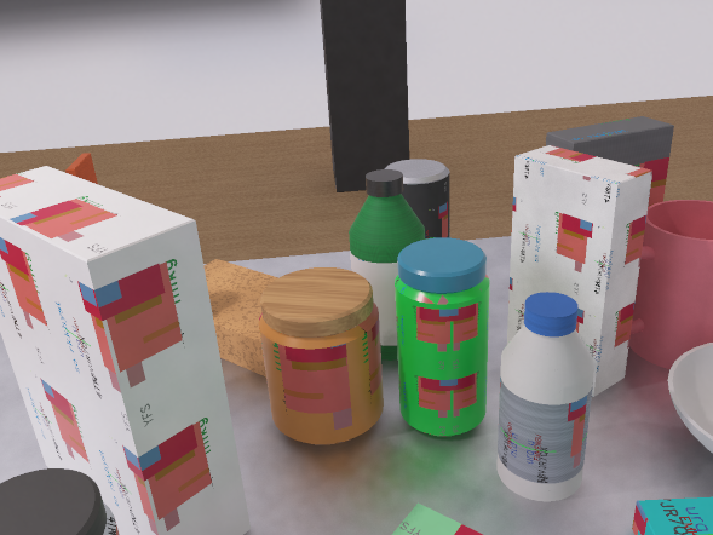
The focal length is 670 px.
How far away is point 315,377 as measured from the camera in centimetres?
44.9

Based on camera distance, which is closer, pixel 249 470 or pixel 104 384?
pixel 104 384

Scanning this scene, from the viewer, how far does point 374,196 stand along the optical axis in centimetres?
52.7

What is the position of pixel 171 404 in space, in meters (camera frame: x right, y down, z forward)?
(-0.095, 0.070, 0.345)

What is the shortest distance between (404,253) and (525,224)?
118mm

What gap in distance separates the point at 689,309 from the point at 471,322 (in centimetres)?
19.1

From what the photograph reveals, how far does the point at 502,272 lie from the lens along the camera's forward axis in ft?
2.310

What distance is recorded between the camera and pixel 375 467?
459mm

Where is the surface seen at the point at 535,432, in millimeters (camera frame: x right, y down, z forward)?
(107, 99, 401)

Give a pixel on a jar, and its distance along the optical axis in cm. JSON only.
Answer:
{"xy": [442, 335], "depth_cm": 43.8}

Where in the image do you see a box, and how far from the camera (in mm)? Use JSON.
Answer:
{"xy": [580, 246], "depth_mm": 476}

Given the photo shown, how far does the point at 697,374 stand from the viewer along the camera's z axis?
492 mm

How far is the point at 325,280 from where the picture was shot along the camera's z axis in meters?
0.483

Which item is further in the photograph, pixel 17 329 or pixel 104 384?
pixel 17 329

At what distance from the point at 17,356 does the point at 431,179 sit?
37.3 centimetres

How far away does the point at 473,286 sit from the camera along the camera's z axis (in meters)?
0.431

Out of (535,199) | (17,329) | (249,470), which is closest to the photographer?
(17,329)

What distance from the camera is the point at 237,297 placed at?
24.24 inches

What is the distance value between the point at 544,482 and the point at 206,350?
0.735ft
